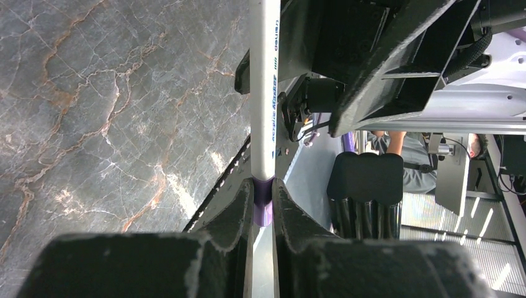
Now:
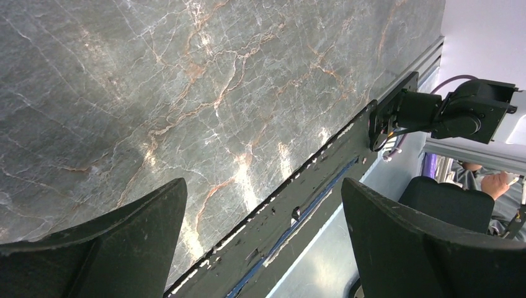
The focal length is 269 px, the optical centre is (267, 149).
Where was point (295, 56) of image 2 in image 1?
[187, 64]
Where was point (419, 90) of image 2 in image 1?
[320, 76]
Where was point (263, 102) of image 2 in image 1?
[162, 117]
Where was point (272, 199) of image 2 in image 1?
[201, 214]
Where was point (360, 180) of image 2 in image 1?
[288, 170]
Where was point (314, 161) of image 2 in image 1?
[236, 164]
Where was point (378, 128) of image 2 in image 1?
[292, 118]
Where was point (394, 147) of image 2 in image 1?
[313, 132]
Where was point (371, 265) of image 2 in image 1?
on the gripper
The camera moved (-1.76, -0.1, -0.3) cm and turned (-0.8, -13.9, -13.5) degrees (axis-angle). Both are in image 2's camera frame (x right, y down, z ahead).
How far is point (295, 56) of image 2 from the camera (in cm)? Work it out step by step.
Match in image 1: (187, 64)
Lens distortion: small
Corrected for the turn = (187, 64) rotated by (0.8, 13.9, 13.5) degrees = (275, 54)
Parallax in x = 275 - 295 = -20 px
Pixels from centre = 275 - 267 = 8 px
Depth = (focal length * move right - pixels from centre * move ahead) / parallax = (269 * (-1.76) - 8 * (-0.3)) / (-20) = (-473.44 - (-2.4)) / (-20) = -471.04 / (-20) = 23.6 cm
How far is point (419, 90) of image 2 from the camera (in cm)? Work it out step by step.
Match in image 1: (320, 76)
Lens distortion: small
Corrected for the turn = (320, 76) rotated by (0.8, 13.9, 13.5) degrees = (411, 89)
Parallax in x = 411 - 419 = -8 px, too small to triangulate
Depth by eye: about 56.2 cm
